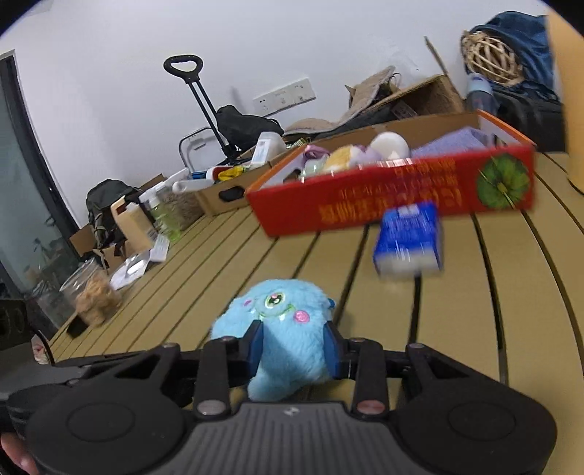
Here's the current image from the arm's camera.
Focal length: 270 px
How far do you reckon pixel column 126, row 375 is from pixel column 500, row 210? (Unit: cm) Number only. 30.6
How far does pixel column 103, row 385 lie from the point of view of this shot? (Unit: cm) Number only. 5.7
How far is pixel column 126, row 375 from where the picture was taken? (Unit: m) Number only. 0.072
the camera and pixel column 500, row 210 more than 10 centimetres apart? yes
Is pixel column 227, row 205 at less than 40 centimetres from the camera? no
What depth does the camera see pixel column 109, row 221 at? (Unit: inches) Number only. 50.4
